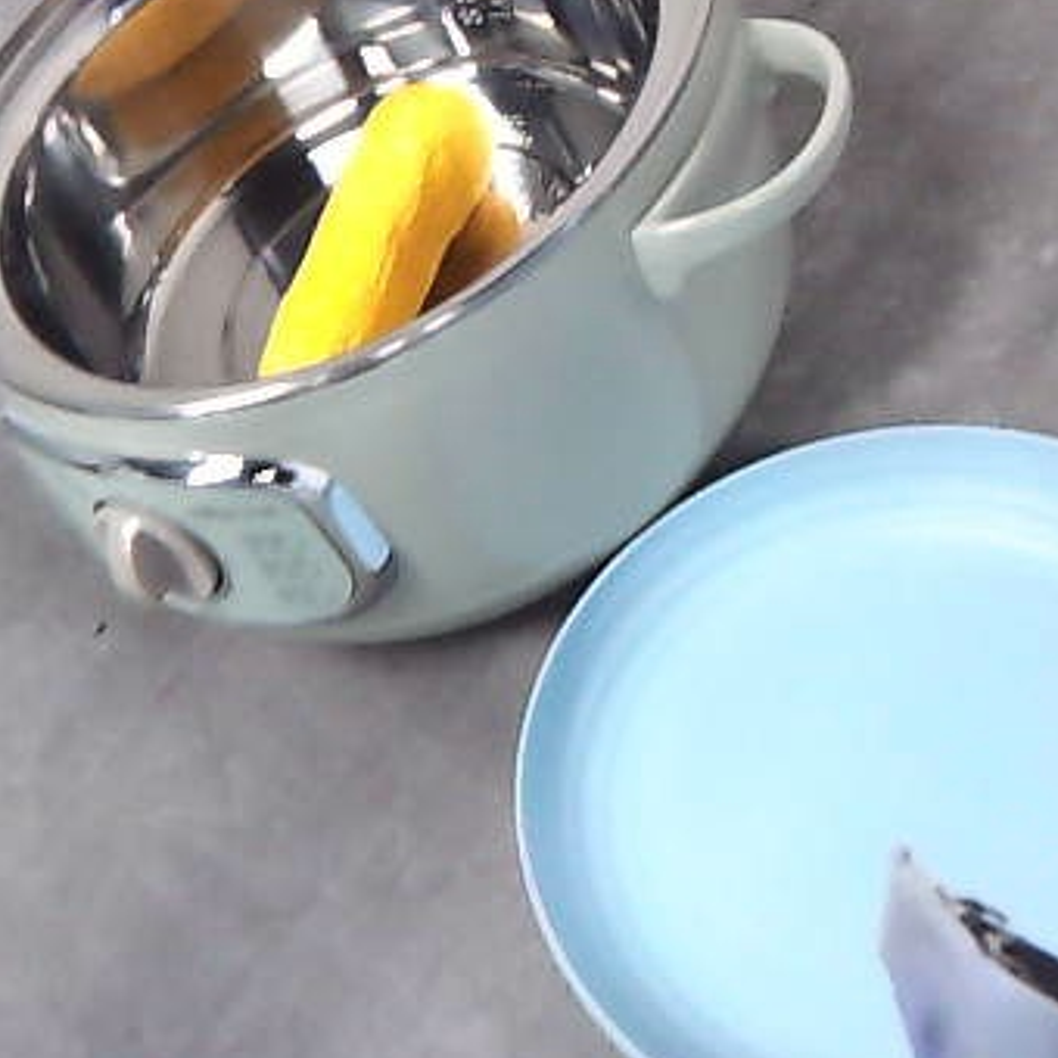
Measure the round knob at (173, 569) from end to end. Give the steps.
True size ≈ 3.7 cm
Edge pixels: (97, 531), (216, 591)
Apparent size = sqrt((216 - 97)^2 + (591 - 531)^2) = 133 px
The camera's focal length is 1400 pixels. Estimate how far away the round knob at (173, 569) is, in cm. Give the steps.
Distance = focal length * true size / apparent size = 1400 * 3.7 / 133 = 38.9 cm
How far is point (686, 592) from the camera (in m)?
0.407
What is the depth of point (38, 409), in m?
0.371
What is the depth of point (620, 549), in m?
0.412
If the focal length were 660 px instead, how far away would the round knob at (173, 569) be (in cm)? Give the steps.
Distance = focal length * true size / apparent size = 660 * 3.7 / 133 = 18.4 cm
